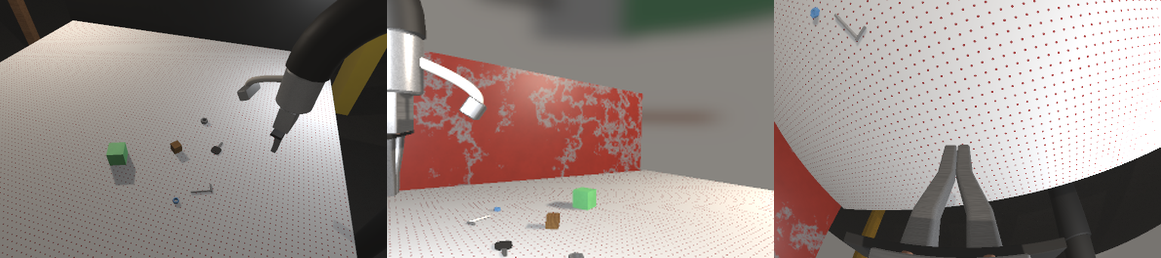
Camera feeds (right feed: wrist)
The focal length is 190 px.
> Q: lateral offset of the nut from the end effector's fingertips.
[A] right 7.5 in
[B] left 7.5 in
[B] left 7.5 in
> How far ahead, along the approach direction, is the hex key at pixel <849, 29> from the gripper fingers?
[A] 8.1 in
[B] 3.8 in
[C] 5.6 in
[B] 3.8 in
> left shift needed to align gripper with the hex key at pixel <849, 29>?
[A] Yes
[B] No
[A] Yes
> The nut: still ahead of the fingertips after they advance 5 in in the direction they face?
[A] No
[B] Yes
[A] No
